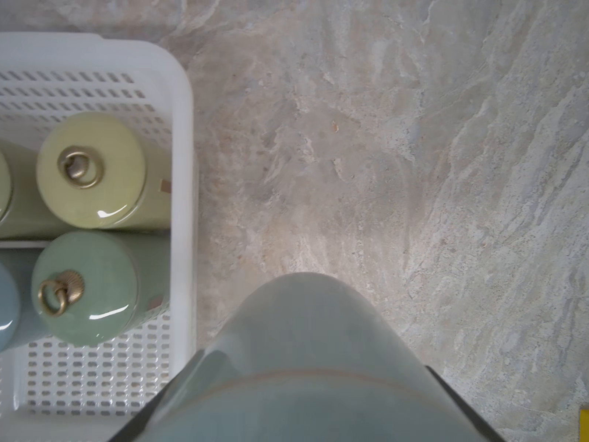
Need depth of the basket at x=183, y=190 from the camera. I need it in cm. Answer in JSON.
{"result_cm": 17.4}
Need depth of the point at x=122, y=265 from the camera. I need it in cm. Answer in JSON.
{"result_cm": 18.9}
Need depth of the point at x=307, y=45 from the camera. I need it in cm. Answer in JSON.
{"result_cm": 28.8}
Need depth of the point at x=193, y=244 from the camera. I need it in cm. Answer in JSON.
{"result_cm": 18.4}
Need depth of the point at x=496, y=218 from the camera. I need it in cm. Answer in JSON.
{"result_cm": 26.3}
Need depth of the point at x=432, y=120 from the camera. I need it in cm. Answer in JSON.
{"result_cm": 27.4}
